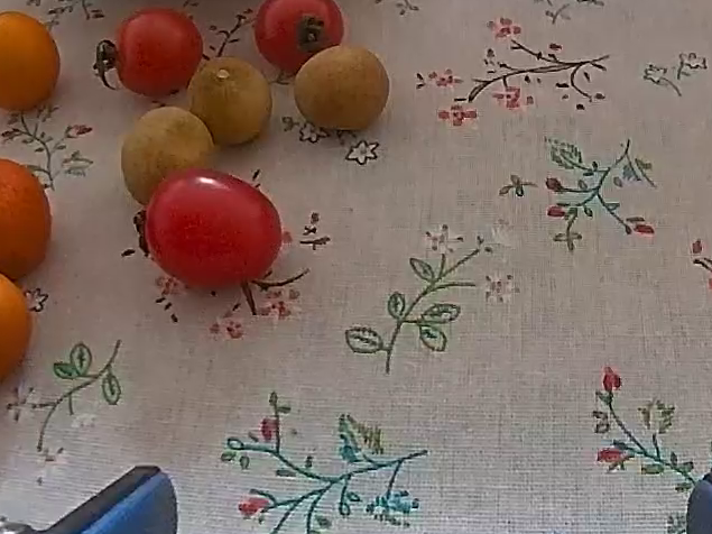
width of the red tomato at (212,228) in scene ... 0.035 meters
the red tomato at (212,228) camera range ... 0.201 meters
